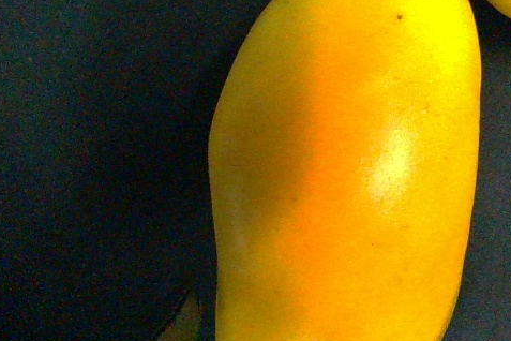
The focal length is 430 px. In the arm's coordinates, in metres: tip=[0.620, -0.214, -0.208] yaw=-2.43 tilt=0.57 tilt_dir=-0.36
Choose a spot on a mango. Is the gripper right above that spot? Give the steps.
Mango: pixel (347, 194)
Going straight down, the gripper lands at: (354, 283)
Gap right in the picture ≈ 0.004 m
Gap up in the picture ≈ 0.022 m
Picture right, in the arm's axes = (cos(yaw), sin(yaw)) = (cos(-2.43), sin(-2.43)) = (-0.757, -0.653)
Picture up, in the arm's axes = (-sin(yaw), cos(yaw)) = (0.653, -0.757)
Move = gap right * picture right + gap up * picture up = 0.004 * (-0.757, -0.653) + 0.022 * (0.653, -0.757) = (0.011, -0.019) m
Goal = tip + move = (0.620, -0.214) + (0.011, -0.019) = (0.631, -0.233) m
Length of the move = sqrt(0.011^2 + (-0.019)^2) = 0.022 m
Lined up (within 0.02 m)? 0.022 >= 0.02, so no
